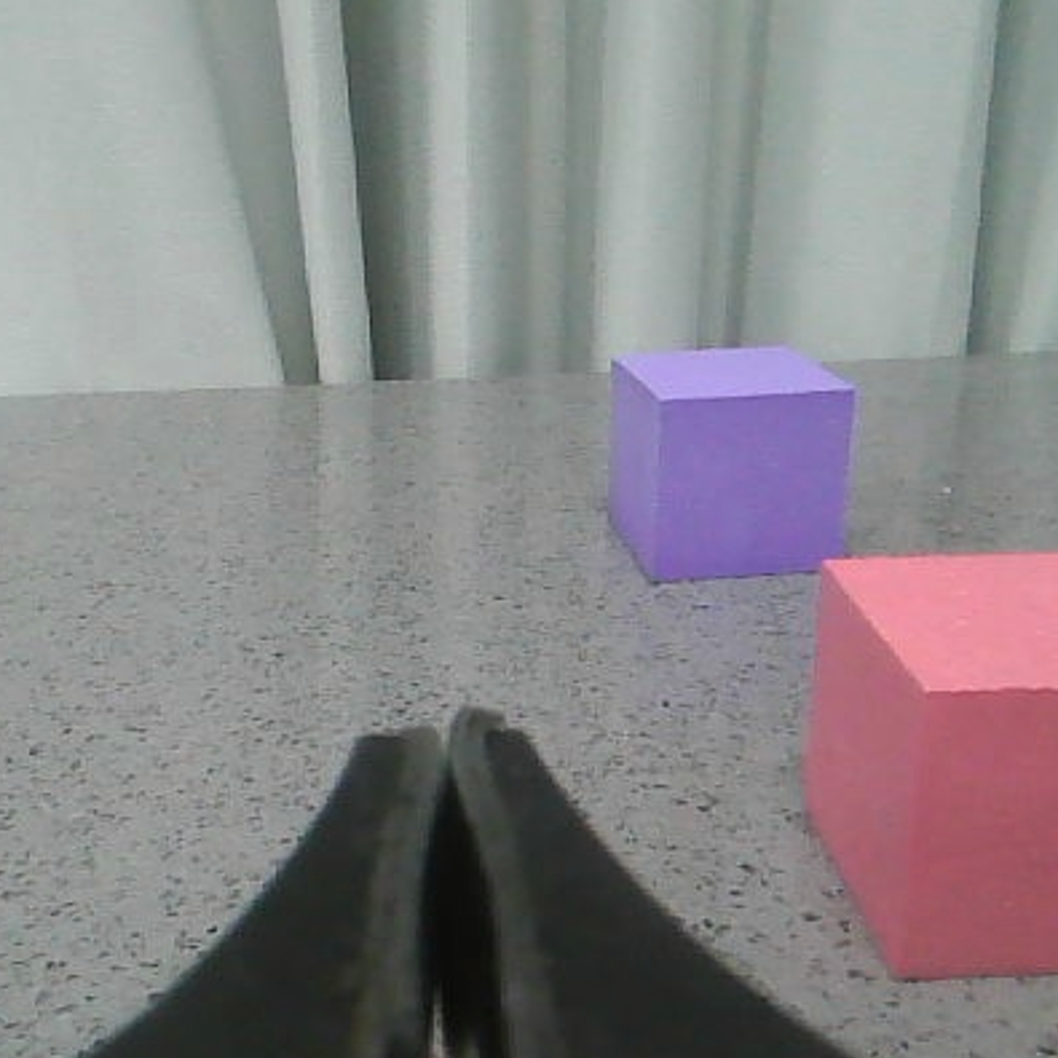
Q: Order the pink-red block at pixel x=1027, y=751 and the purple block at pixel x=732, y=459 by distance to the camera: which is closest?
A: the pink-red block
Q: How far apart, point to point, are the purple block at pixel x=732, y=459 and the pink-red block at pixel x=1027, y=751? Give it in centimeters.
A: approximately 18.5 cm
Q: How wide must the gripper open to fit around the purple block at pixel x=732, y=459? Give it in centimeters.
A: approximately 8.1 cm
